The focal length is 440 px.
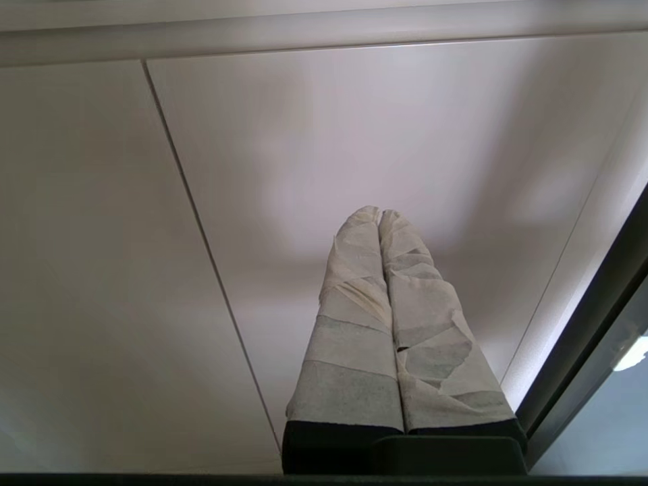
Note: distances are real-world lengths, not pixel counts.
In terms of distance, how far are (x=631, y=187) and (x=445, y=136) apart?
0.254 m

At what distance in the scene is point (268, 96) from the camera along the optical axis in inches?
15.75

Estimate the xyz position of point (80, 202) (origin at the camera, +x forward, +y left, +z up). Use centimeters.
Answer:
(47.4, 25.5, 4.3)

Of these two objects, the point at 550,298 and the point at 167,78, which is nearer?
the point at 167,78

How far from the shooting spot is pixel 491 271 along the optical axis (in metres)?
0.608

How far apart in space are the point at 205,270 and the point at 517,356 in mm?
575

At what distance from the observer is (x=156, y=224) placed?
0.504 meters

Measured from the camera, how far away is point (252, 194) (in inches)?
18.95

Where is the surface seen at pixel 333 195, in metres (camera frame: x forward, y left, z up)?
(0.490, -0.010, 0.052)

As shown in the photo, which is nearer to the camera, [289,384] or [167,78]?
[167,78]

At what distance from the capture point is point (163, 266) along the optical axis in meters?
0.557

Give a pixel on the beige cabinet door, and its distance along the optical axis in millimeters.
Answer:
(379,121), 427 millimeters

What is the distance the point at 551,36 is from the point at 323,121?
21.1 cm

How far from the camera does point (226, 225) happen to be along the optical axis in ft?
1.682

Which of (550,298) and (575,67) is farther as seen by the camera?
(550,298)

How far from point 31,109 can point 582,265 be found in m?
0.667

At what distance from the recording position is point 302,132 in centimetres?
43.0

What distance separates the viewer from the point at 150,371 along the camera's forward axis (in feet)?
2.453
